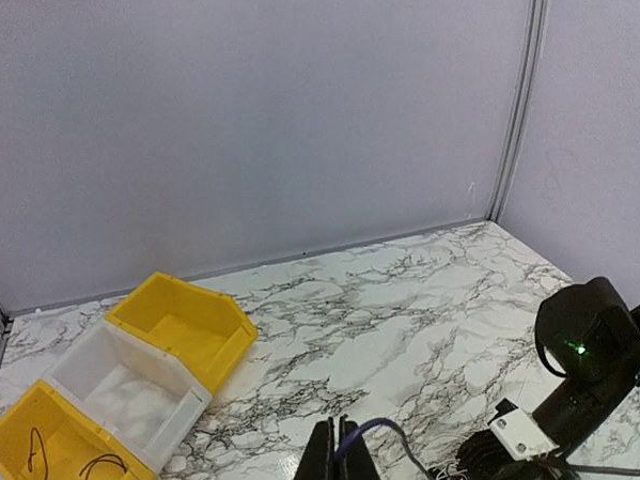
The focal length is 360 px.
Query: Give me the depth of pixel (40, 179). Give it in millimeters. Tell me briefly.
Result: Looks like 451 mm.
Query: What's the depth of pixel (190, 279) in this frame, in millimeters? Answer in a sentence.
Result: That's 631 mm.
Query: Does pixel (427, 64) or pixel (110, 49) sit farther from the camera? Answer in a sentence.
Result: Pixel (427, 64) sits farther back.
